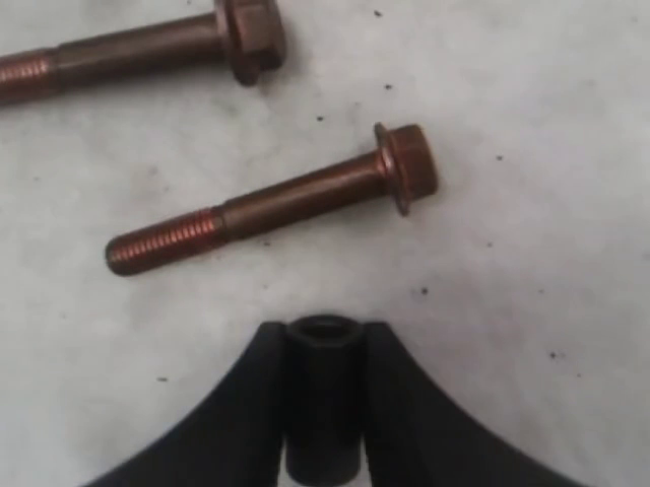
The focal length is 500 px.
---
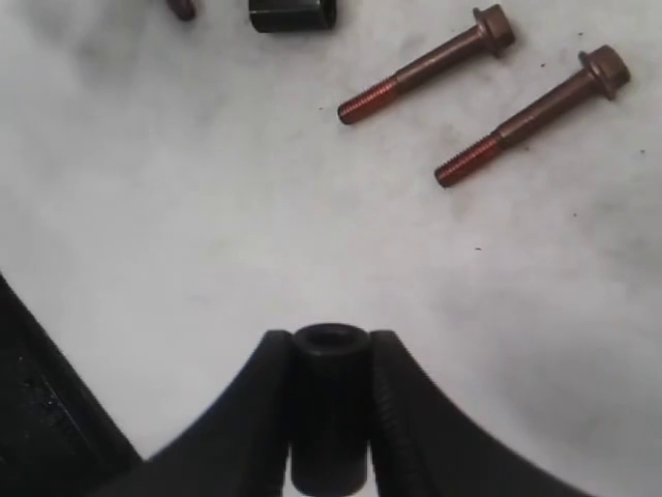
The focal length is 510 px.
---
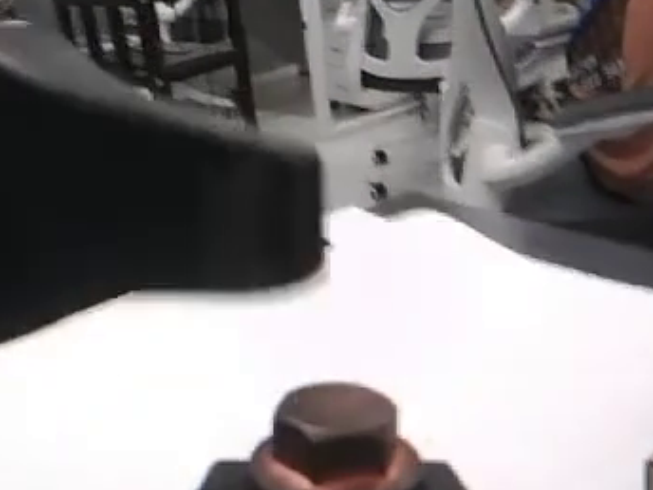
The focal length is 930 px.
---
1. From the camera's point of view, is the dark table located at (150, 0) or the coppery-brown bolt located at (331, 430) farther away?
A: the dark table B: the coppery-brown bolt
A: the dark table
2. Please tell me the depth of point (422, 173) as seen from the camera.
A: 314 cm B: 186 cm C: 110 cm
A: 314 cm
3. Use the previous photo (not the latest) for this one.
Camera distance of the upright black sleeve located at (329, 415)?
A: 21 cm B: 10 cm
B: 10 cm
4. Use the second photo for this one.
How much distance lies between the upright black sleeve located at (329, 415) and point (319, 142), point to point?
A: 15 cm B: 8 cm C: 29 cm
A: 15 cm
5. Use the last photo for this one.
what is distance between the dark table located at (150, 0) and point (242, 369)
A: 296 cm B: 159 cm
B: 159 cm
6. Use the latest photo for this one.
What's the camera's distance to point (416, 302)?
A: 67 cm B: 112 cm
A: 67 cm
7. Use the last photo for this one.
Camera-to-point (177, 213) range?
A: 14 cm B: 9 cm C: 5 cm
A: 14 cm
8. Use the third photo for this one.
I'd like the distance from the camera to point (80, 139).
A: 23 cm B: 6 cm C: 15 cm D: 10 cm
C: 15 cm
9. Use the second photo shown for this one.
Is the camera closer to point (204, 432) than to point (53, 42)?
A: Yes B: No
A: Yes
